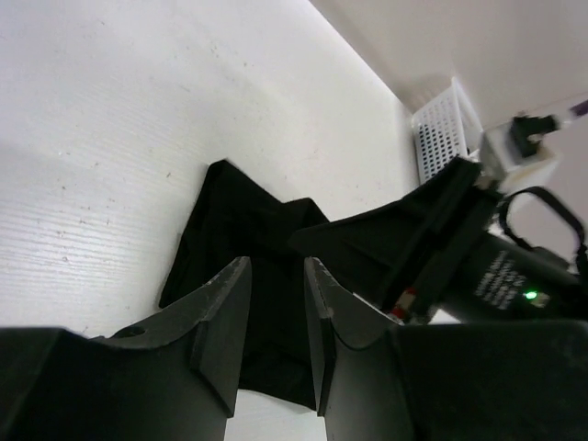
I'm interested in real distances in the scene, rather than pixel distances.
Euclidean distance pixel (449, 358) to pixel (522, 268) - 19.2 centimetres.
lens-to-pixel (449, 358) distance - 3.2 centimetres.
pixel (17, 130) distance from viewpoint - 21.4 centimetres.
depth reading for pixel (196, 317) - 8.4 centimetres.
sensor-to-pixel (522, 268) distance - 18.9 centimetres.
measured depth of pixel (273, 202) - 35.7 centimetres.
